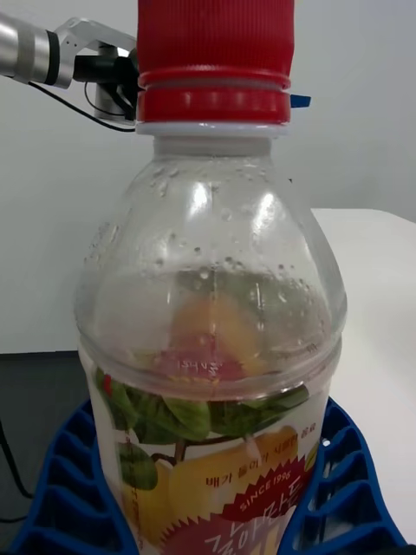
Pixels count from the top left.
Taking 9.9 feet as the threshold, is pixel [56, 274] beyond it from the camera? no
Does pixel [21, 280] appear closer to the camera than pixel [130, 28] in this picture? no
Say whether pixel [55, 201] sits closer to the lens than pixel [120, 100] does. no
Which one is closer up, pixel [18, 331] or pixel [316, 13]? pixel [316, 13]
Q: distance between pixel [316, 13] and pixel [56, 274] in feet? Round it. approximately 4 feet
